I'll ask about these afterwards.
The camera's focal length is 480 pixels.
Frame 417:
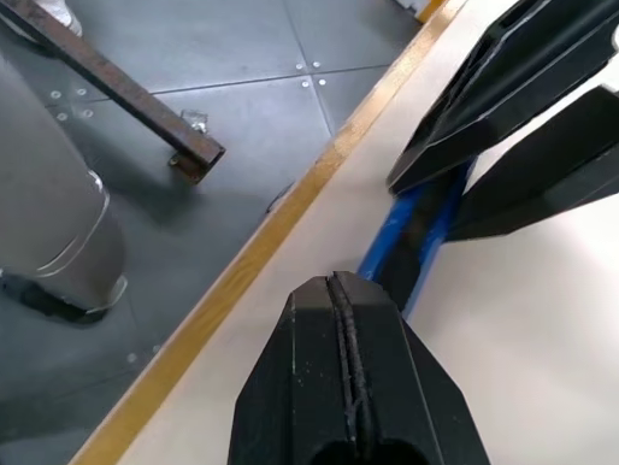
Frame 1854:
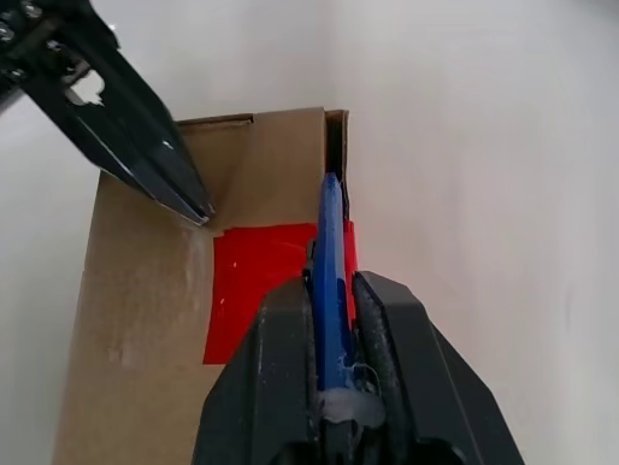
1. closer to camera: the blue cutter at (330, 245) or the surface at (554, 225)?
The blue cutter at (330, 245)
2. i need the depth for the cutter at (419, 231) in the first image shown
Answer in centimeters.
11.4 cm
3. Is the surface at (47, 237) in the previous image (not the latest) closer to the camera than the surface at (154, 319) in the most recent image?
No
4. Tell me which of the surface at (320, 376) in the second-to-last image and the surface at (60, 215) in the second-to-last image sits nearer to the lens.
The surface at (320, 376) in the second-to-last image
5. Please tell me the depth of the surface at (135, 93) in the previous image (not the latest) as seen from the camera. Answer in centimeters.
75.5 cm
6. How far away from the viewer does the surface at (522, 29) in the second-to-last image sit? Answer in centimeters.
8.9 cm
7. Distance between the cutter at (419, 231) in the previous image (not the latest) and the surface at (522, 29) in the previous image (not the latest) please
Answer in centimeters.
4.7 cm
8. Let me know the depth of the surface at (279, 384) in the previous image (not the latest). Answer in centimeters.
6.4 cm
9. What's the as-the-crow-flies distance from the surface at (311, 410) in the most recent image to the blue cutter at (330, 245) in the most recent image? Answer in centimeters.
3.9 cm
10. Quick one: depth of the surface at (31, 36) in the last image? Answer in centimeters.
14.4 cm
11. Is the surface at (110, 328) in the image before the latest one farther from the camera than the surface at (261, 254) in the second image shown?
Yes
